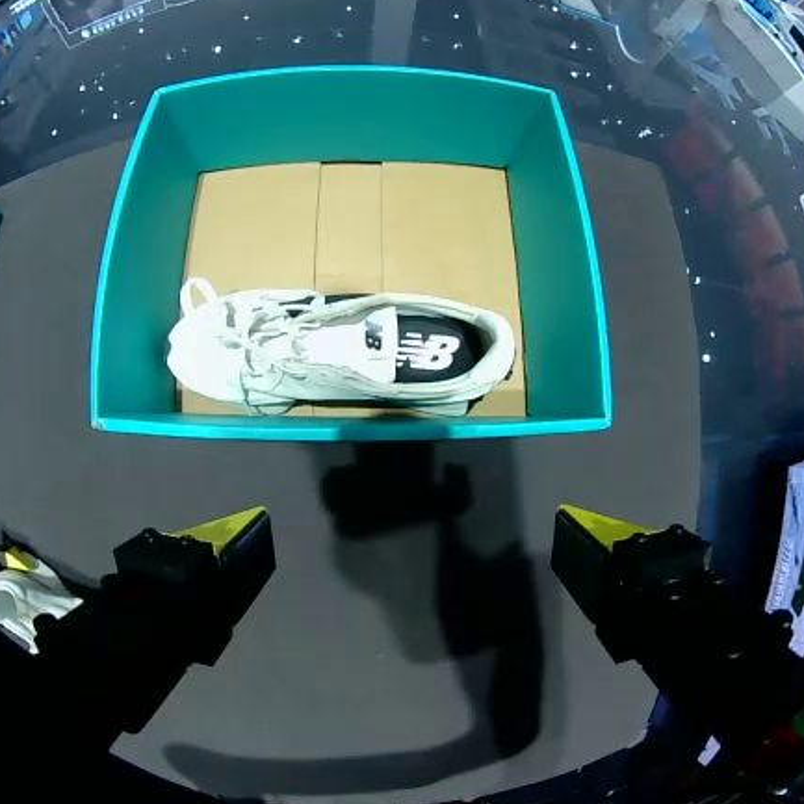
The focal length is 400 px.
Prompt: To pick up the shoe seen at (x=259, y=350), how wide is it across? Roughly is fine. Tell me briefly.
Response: Around 74 mm across.

